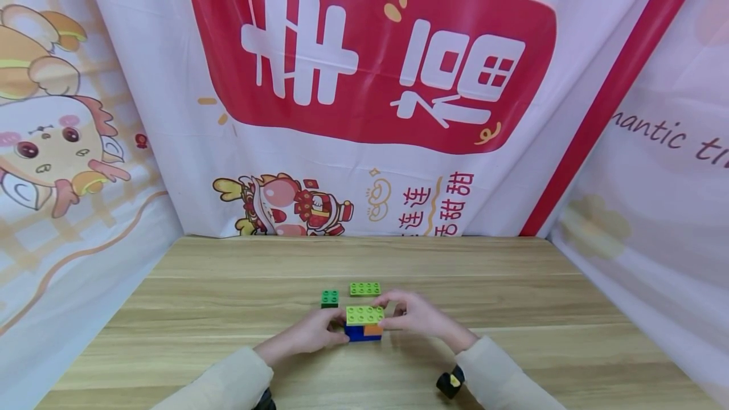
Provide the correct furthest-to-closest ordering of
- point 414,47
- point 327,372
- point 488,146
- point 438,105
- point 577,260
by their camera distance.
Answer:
1. point 577,260
2. point 488,146
3. point 438,105
4. point 414,47
5. point 327,372

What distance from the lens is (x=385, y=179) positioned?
2.202 feet

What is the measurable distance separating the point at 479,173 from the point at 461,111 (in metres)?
0.18

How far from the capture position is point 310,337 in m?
0.41

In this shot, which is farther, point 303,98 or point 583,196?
point 583,196

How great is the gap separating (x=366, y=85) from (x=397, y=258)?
44.3cm

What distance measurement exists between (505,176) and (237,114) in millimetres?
635

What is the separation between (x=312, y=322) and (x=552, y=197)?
0.70 m

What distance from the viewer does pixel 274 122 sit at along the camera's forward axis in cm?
56.6

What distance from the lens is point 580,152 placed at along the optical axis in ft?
2.18

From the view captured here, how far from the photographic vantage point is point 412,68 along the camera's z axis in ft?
1.74

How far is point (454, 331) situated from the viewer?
1.281 feet

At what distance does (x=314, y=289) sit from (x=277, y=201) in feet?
0.82

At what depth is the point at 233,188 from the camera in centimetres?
67.5

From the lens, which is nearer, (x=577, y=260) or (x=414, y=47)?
(x=414, y=47)

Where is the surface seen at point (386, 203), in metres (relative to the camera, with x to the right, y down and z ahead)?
(0.043, -0.004, 0.713)

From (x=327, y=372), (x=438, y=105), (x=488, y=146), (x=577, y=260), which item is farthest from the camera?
(x=577, y=260)

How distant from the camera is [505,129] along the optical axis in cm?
61.0

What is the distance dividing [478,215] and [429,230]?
0.14 m

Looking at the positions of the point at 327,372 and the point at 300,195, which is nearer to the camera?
the point at 327,372

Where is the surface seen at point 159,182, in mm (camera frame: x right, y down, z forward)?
(-483, -56, 628)

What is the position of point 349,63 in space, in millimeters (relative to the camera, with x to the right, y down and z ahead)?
(-38, -288, 505)

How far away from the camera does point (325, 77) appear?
515mm
